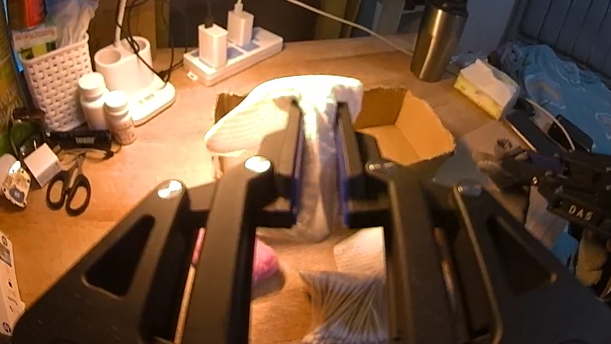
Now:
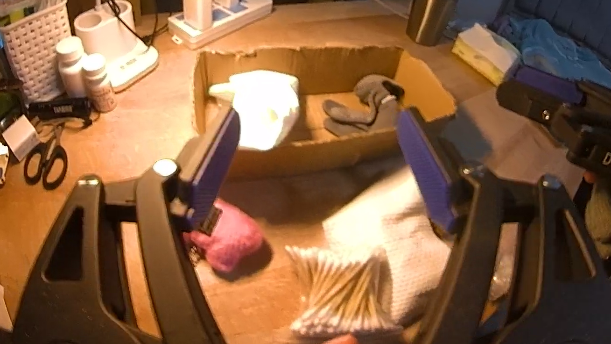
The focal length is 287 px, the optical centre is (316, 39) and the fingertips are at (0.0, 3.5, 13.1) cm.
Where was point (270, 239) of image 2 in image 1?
[284, 265]
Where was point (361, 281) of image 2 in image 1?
[366, 299]
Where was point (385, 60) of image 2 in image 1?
[390, 99]
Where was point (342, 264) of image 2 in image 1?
[351, 285]
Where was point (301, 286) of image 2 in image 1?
[313, 304]
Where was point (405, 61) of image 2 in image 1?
[408, 101]
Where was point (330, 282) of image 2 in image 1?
[339, 301]
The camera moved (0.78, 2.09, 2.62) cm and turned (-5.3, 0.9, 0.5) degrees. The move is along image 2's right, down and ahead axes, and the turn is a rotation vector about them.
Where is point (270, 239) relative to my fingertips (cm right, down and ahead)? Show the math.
Same point in image 1: (284, 265)
Lens distortion: too large to triangulate
Estimated depth ≈ 19.3 cm
Right of the camera ≈ -3.8 cm
Down from the camera ≈ 16.5 cm
Offset = (right, down, depth) − fingertips = (-3.8, 16.5, 19.3) − (0.0, 3.5, 13.1) = (-3.8, 13.0, 6.2) cm
Between the fingers? no
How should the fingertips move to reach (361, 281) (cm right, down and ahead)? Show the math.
Same point in image 1: (366, 299)
Lens distortion: too large to triangulate
Estimated depth ≈ 14.6 cm
Right of the camera ≈ 3.1 cm
Down from the camera ≈ 17.0 cm
Offset = (right, down, depth) − fingertips = (3.1, 17.0, 14.6) − (0.0, 3.5, 13.1) = (3.1, 13.5, 1.5) cm
Between the fingers? no
